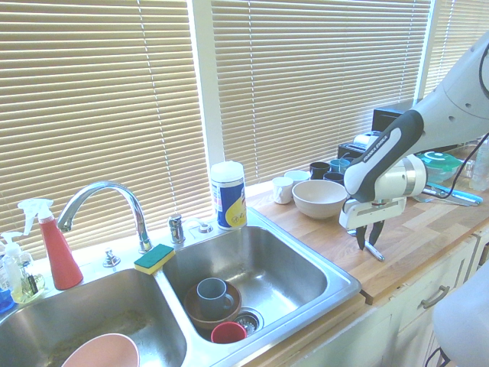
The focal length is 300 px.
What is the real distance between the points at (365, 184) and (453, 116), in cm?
20.9
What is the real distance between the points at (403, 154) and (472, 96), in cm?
14.1
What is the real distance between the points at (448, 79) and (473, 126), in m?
0.08
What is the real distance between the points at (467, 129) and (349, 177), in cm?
24.2
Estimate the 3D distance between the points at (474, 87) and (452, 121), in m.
0.06
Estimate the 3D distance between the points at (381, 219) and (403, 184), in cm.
21.7
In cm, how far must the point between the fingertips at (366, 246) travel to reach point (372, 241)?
2.4
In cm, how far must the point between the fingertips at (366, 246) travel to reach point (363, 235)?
6.6
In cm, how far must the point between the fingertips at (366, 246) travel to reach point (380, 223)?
8.6
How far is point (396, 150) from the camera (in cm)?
54.2
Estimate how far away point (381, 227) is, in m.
0.86
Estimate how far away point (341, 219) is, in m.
0.81
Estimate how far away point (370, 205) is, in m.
0.80
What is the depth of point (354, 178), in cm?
65.3
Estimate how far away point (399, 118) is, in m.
0.54
